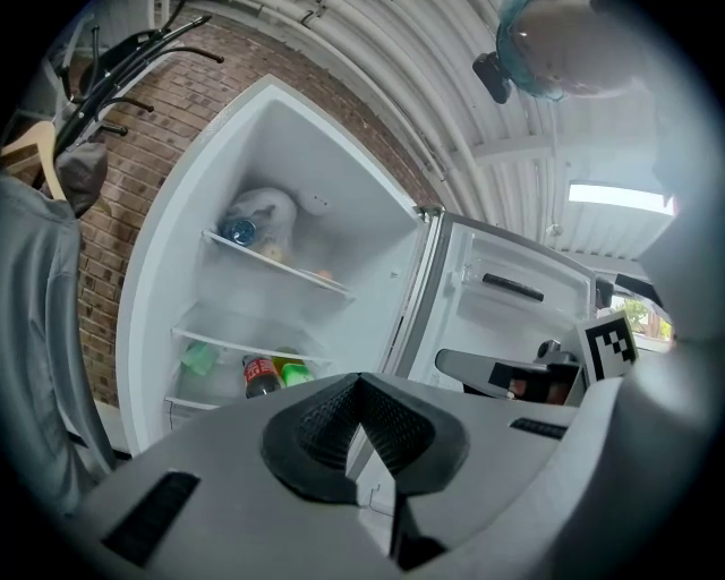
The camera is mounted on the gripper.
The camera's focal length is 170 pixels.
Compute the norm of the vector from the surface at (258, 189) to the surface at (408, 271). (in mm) 435 millimeters.
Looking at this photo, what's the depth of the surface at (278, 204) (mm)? 379 millimeters.
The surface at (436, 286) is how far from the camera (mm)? 339 millimeters.
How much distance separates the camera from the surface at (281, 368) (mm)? 471 millimeters.
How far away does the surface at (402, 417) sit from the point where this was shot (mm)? 71 millimeters.
